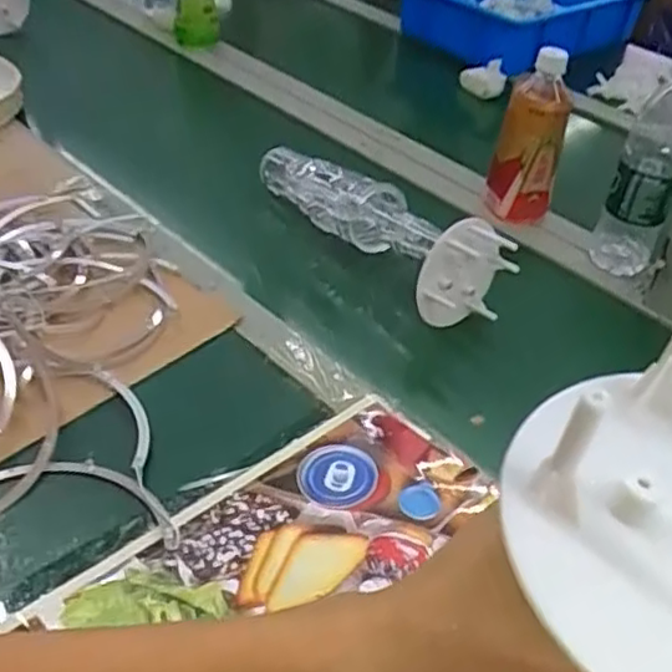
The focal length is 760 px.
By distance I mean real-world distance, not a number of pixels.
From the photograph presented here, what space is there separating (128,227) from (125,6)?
75.7 cm

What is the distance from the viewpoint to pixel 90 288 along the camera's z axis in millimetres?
697

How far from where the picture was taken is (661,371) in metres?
0.19

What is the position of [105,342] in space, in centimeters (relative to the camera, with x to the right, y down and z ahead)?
(-19.4, 0.6, 65.5)

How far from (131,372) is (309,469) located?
0.599 feet

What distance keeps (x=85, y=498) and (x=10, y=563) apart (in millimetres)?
62

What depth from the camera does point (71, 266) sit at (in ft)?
2.35

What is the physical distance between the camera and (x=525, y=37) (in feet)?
3.83

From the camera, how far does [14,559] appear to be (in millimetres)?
506

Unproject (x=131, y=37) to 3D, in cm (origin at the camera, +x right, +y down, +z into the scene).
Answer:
(-31.7, -46.3, 122.0)

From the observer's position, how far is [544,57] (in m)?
0.79

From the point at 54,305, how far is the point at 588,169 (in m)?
0.93

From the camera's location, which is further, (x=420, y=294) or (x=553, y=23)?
(x=553, y=23)

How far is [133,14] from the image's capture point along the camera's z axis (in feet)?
4.35

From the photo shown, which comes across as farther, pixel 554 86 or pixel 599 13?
pixel 599 13

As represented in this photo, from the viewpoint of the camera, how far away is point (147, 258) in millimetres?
754

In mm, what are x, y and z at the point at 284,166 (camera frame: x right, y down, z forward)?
(-55, -184, 835)

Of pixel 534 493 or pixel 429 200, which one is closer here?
pixel 534 493

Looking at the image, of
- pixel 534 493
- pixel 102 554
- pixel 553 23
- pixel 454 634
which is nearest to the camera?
pixel 534 493

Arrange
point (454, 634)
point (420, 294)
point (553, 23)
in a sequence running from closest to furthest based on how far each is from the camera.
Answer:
1. point (454, 634)
2. point (420, 294)
3. point (553, 23)

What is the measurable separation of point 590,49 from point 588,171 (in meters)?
0.24

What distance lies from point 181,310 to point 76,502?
21.6 cm

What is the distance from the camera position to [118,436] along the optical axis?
58.3 centimetres
